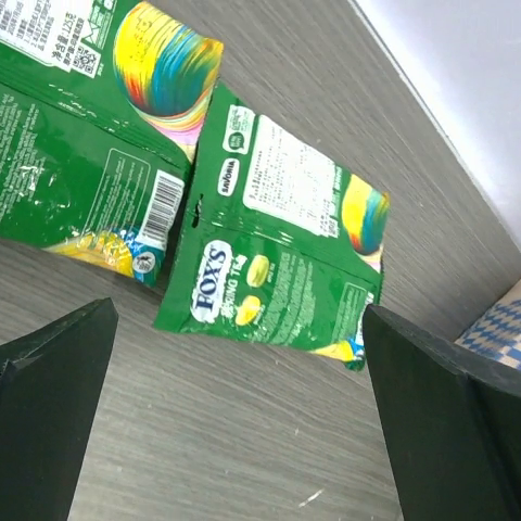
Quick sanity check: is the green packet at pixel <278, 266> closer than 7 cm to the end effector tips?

no

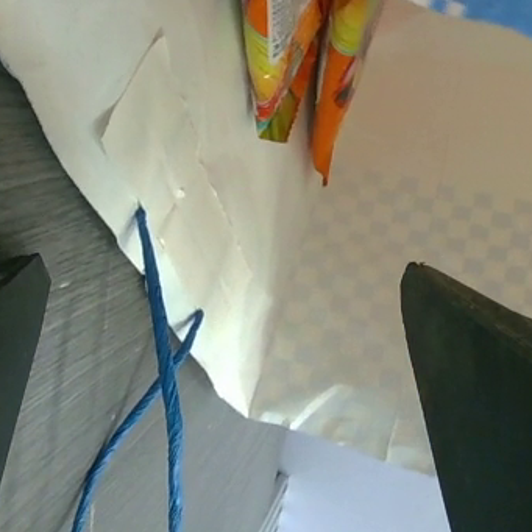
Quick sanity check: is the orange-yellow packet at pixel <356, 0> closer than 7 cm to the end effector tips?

no

